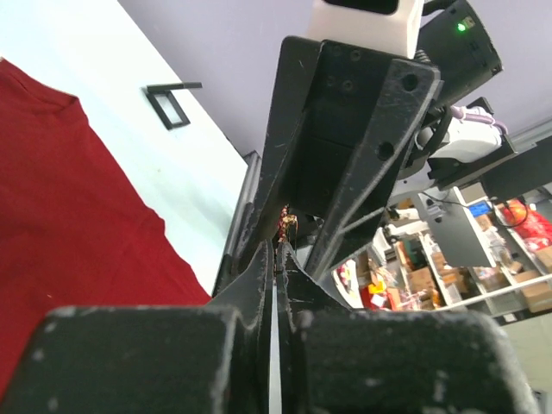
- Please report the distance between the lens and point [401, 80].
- 6.4 in or so.
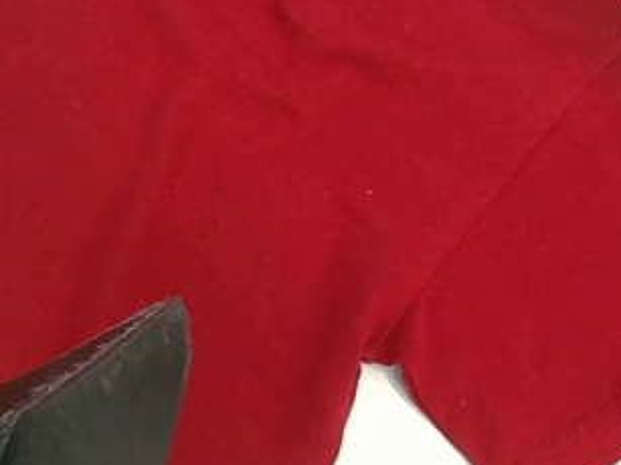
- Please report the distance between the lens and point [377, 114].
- 14.8 in or so.
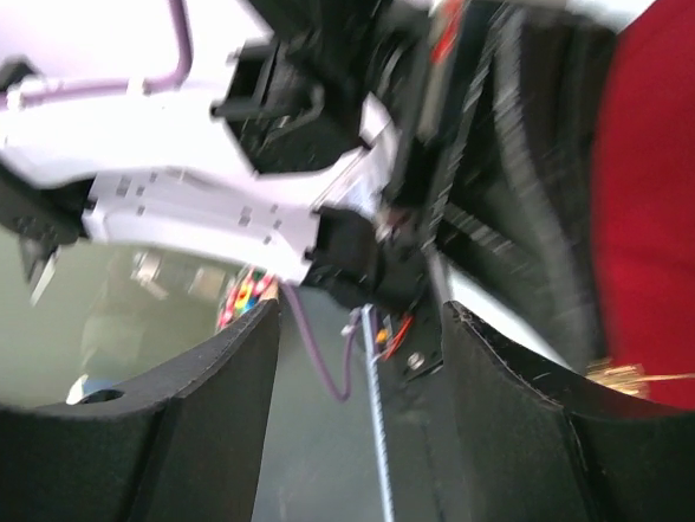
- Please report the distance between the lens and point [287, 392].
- 26.6 in or so.
